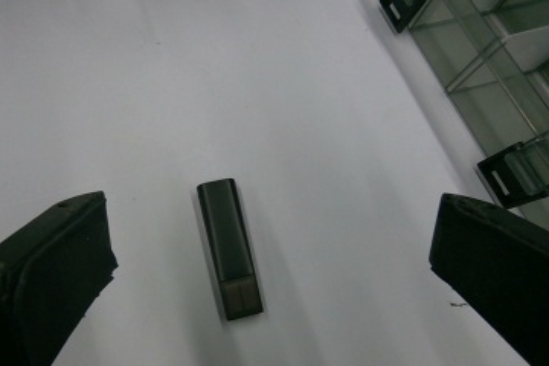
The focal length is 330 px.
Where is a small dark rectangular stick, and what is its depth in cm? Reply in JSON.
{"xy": [227, 247], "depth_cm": 14.8}
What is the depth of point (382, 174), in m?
0.172
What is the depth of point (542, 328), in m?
0.065
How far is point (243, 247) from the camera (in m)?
0.148
